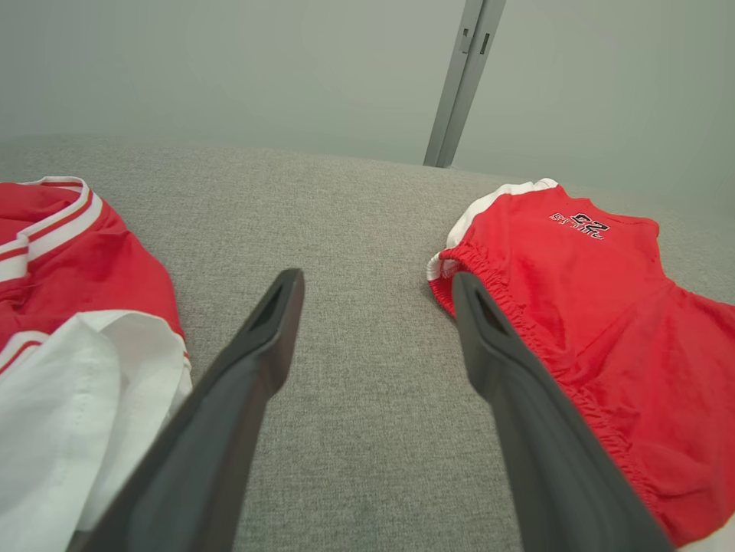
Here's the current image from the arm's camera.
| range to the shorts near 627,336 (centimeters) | 23.7 |
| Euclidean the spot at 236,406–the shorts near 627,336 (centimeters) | 25.4 |
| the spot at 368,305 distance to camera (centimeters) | 24.1 |
